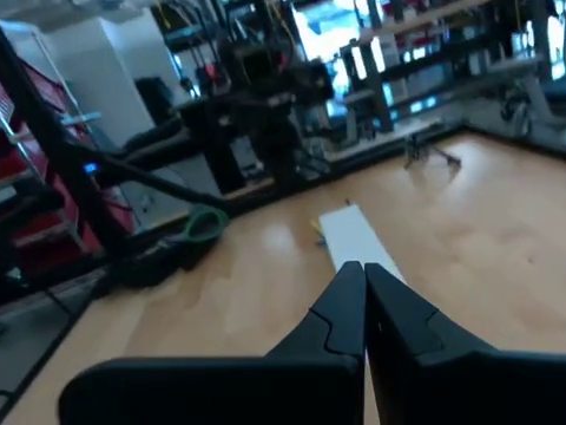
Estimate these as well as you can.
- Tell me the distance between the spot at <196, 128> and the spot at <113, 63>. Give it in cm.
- 225.5 centimeters
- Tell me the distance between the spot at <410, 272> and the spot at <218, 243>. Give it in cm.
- 39.5 centimeters
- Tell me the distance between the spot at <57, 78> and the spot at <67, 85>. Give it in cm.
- 7.9 centimeters
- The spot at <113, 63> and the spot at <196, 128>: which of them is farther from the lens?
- the spot at <113, 63>
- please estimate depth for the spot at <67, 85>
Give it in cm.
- 282.6 centimeters
